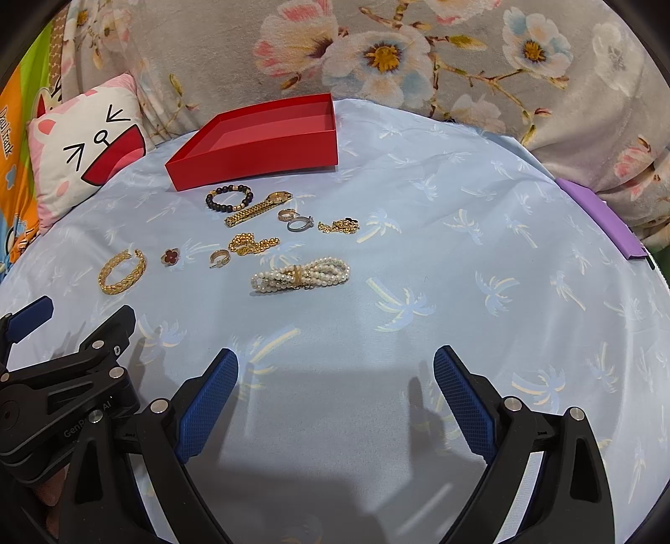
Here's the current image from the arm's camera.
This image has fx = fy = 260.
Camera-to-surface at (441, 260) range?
20.1cm.
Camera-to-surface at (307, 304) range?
17.1cm.
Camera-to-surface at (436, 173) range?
30.8cm.
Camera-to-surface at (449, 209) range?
25.7cm.
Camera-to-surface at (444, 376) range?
10.0cm.
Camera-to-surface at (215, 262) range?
20.3cm.
